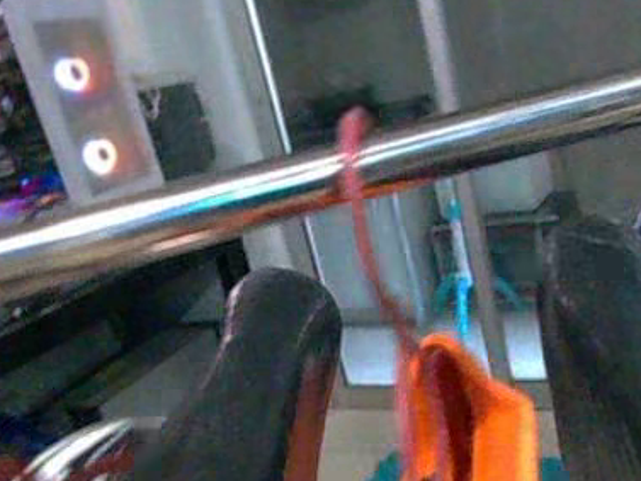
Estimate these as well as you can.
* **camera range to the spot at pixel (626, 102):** 24.4 centimeters
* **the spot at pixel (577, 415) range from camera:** 7.3 centimeters
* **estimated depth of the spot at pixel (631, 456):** 6.2 centimeters
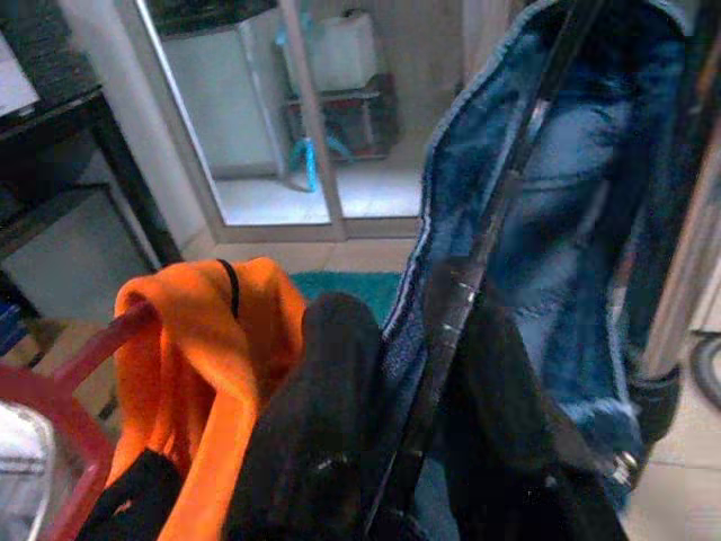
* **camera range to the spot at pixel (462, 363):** 7.1 centimeters
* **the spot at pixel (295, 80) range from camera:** 121.1 centimeters
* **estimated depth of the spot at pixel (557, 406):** 6.7 centimeters
